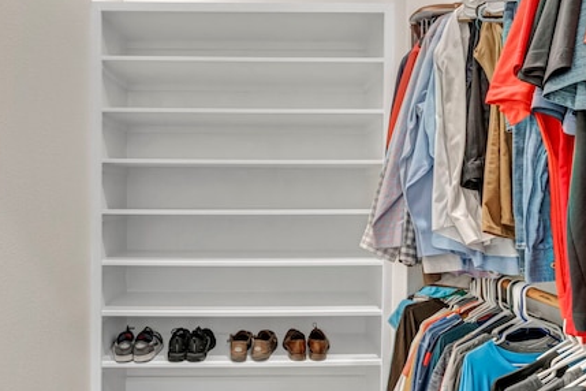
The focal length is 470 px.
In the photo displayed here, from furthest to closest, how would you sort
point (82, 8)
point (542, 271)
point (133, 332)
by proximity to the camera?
point (133, 332)
point (82, 8)
point (542, 271)

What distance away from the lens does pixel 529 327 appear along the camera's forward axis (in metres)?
1.39

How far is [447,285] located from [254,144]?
1.20 meters

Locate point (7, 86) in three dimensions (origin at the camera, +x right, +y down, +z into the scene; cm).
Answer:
(-80, -30, 130)

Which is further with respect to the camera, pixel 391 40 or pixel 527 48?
pixel 391 40

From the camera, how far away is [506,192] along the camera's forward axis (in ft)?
4.01

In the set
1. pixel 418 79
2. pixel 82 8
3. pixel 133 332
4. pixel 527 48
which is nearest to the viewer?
pixel 527 48

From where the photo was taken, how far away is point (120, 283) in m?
2.31

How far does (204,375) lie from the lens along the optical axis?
2.40 metres

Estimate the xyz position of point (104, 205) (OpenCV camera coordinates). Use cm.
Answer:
(-83, 5, 205)

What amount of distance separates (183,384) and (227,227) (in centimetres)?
84

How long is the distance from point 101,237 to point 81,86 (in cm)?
63

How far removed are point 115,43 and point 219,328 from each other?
1.50 metres

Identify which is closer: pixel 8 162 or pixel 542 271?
pixel 542 271

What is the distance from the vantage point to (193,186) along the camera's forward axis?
2.43 meters

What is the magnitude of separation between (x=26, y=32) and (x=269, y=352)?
1568 millimetres

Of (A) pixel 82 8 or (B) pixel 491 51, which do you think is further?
(A) pixel 82 8

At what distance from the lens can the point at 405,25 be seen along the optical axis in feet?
6.55

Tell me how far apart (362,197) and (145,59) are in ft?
4.10

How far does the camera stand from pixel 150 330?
2.20 metres

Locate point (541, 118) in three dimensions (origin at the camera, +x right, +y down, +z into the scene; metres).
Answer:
(0.47, -0.15, 0.93)

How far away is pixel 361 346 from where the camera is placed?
7.47ft

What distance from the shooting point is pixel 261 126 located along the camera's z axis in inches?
95.9
